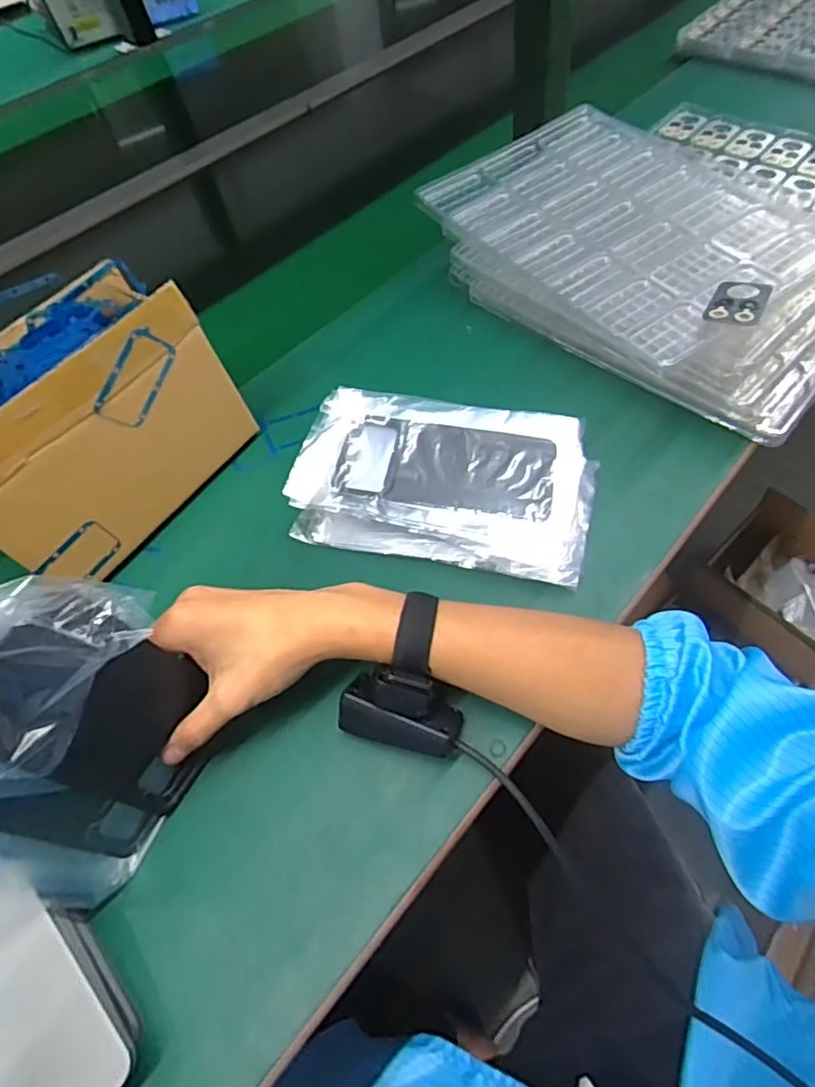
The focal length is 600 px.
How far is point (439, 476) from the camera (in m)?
0.425
